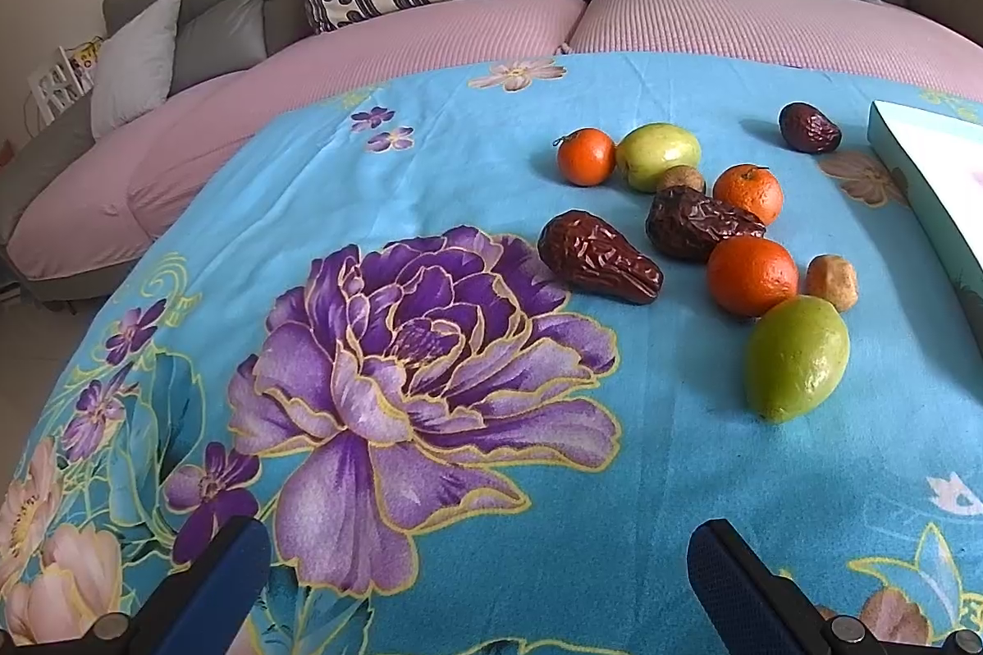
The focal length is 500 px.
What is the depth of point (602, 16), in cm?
53.9
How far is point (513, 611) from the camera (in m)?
0.138
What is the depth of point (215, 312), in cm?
26.6
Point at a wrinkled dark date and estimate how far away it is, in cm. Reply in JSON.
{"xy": [687, 224], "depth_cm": 19.7}
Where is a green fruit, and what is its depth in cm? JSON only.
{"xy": [796, 358], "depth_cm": 14.3}
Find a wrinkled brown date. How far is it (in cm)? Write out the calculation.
Pixel: (582, 250)
Endpoints: (545, 226), (656, 296)
Span in pixels = √((656 - 545)² + (296 - 226)²) = 131 px
True span ≈ 5.4 cm
Depth = focal length · true span / span in pixels = 500 · 5.4 / 131 = 20.6 cm
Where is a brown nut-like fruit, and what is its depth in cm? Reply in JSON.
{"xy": [805, 128], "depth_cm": 23.9}
